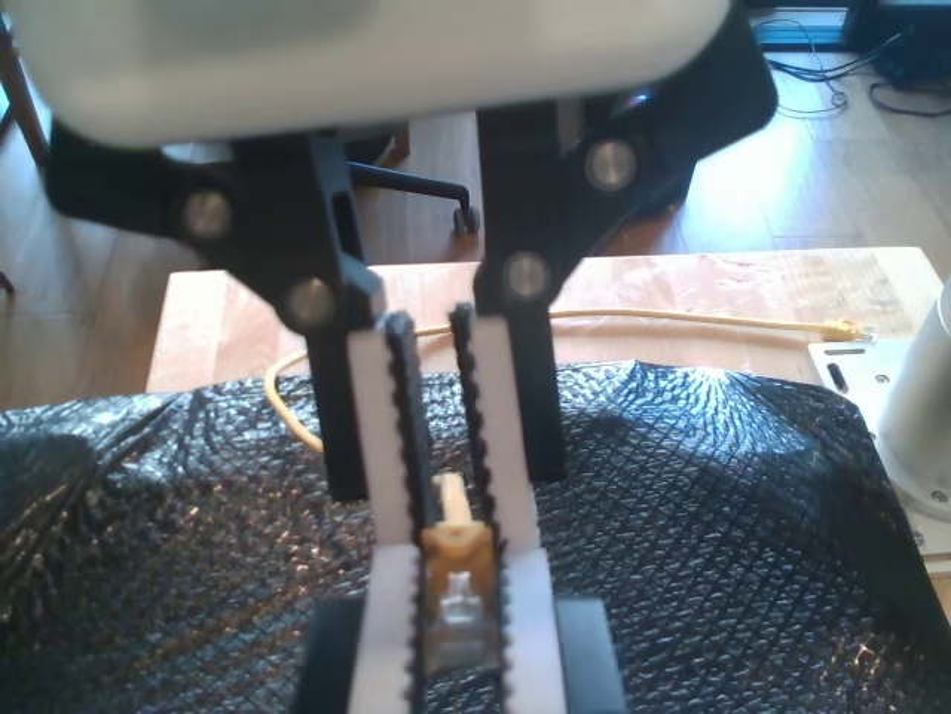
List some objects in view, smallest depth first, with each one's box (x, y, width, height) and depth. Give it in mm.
black plastic sheet: [0, 364, 951, 349], 457 mm
black cable: [753, 19, 95, 99], 2363 mm
black cable: [767, 33, 135, 49], 2458 mm

